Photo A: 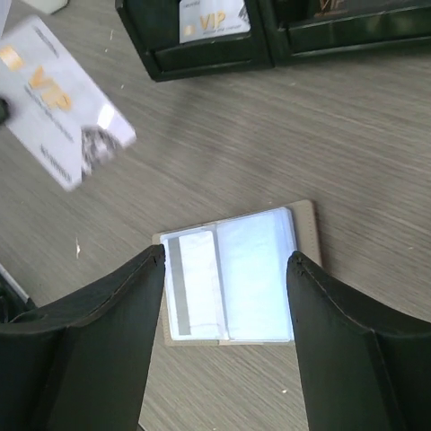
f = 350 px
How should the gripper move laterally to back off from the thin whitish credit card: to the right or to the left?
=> right
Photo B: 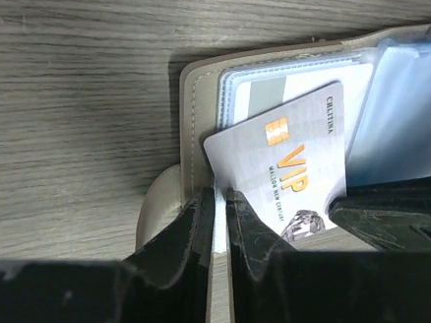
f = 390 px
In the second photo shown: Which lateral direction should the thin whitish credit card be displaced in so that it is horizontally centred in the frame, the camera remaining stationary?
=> left
